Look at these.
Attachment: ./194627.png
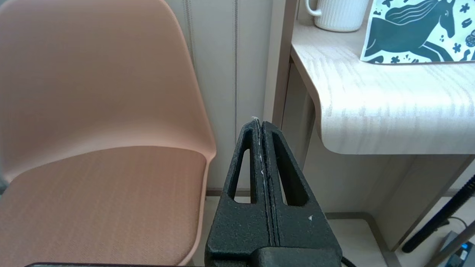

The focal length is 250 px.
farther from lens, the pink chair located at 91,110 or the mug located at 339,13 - The pink chair
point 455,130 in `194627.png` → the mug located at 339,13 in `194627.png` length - 28 cm
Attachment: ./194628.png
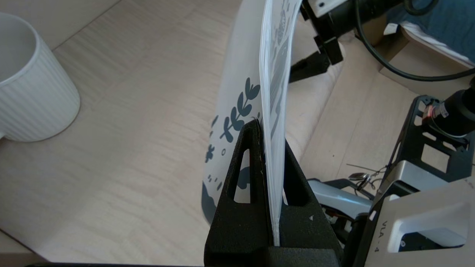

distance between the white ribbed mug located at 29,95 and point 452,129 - 73 cm
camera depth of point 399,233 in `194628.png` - 42 cm
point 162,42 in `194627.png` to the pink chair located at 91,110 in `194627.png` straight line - 24 cm
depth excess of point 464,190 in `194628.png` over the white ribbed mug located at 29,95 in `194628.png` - 10 cm
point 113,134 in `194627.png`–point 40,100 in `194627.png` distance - 16 cm
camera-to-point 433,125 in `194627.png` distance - 28 cm
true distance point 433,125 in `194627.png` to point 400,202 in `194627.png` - 62 cm
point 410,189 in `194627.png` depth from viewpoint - 72 cm
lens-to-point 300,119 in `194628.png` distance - 34 cm
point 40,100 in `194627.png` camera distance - 53 cm
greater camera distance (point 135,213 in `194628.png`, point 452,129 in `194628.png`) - Point 452,129 in `194628.png`
